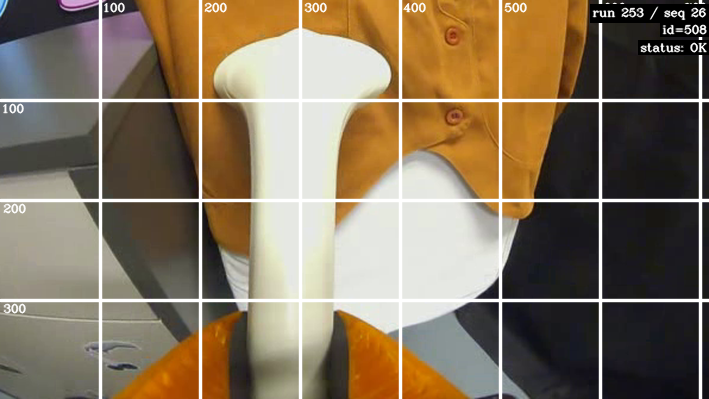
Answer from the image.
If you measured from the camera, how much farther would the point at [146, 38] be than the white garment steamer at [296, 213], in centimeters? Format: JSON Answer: {"estimate_cm": 12}
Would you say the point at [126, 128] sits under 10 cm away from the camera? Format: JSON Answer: {"estimate": false}
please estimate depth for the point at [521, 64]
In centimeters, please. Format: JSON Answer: {"estimate_cm": 34}
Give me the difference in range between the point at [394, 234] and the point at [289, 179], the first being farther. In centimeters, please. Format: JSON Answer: {"estimate_cm": 28}
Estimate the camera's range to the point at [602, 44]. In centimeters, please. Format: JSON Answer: {"estimate_cm": 59}
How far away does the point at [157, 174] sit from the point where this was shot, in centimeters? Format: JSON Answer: {"estimate_cm": 26}
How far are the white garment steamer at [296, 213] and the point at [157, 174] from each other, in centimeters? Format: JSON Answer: {"estimate_cm": 18}
